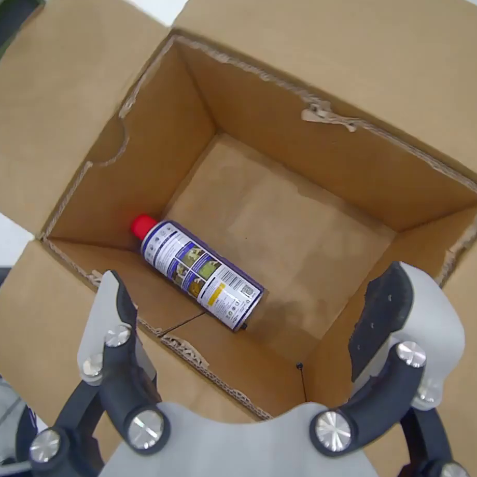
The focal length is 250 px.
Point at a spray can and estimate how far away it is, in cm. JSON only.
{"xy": [200, 272], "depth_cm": 28.9}
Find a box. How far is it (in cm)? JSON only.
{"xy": [341, 166], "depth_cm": 25.3}
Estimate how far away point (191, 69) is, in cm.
24.2
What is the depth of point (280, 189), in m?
0.344
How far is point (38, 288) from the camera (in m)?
0.215
